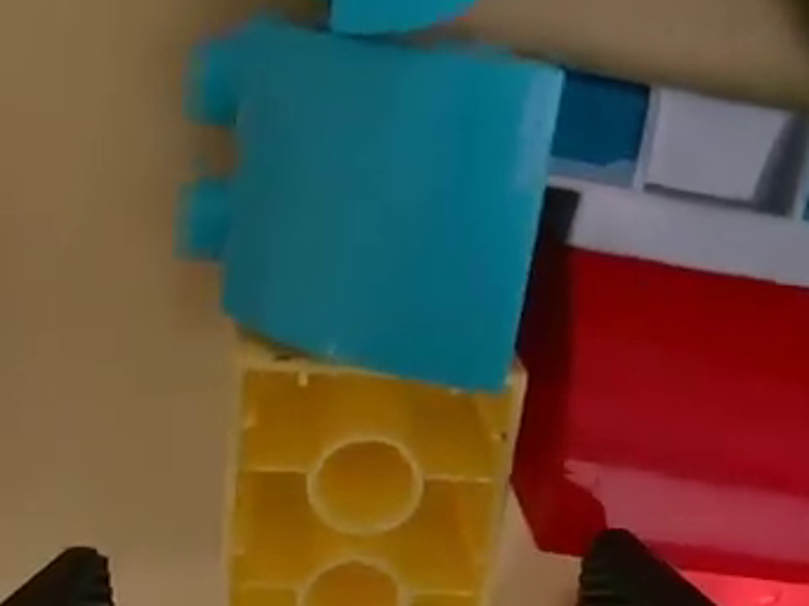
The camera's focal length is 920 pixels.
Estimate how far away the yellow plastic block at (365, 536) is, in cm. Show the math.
Actual size ≈ 3.3 cm
Edge pixels: (224, 529), (497, 543)
Size in the image = √((497 - 224)² + (543 - 529)²) = 273 px
Depth = focal length · actual size / size in the image = 920 · 3.3 / 273 = 11.1 cm
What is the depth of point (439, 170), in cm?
8.8
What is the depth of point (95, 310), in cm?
12.5
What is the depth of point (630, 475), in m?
0.103
